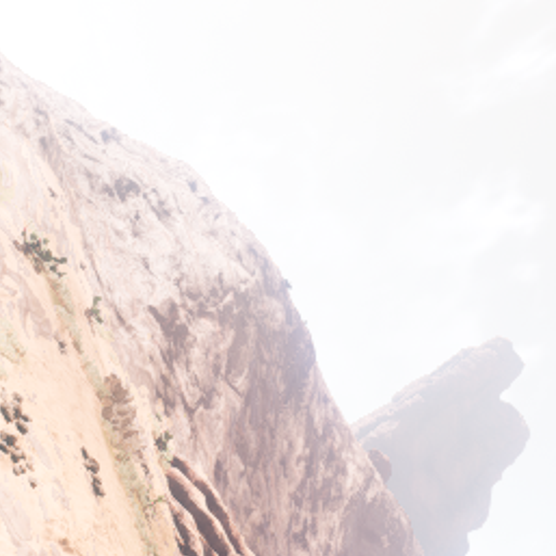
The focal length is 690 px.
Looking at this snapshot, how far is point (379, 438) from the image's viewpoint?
7992 cm

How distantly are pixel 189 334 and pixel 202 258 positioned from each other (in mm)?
5425

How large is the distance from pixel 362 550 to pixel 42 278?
4828 centimetres

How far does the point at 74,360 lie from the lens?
14.9m

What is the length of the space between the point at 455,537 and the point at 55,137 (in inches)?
2758

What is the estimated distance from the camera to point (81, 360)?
15294 millimetres

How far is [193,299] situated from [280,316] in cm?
1138

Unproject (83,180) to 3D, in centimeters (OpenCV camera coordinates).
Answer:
(-817, -410, 2827)

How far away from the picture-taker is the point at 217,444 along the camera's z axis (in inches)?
1179

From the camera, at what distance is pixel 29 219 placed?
684 inches

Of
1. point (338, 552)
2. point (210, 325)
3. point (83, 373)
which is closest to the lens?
point (83, 373)

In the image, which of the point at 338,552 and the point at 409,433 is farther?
the point at 409,433

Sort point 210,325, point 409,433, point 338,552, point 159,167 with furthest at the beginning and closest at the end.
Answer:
point 409,433 > point 338,552 > point 159,167 > point 210,325

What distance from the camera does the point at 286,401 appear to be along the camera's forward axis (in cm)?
4780

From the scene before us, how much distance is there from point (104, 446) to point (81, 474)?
3.02m

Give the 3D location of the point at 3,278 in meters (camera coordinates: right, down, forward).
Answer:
(-5.08, -0.03, 12.60)

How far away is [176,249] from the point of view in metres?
32.0

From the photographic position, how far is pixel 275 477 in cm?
4279

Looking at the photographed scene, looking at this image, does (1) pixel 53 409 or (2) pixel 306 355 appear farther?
(2) pixel 306 355

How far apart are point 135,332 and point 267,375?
1569cm

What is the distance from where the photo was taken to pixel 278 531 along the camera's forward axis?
129 ft

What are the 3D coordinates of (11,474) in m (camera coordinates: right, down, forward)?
(-3.13, 2.27, 8.20)

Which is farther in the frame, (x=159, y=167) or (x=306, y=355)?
(x=306, y=355)
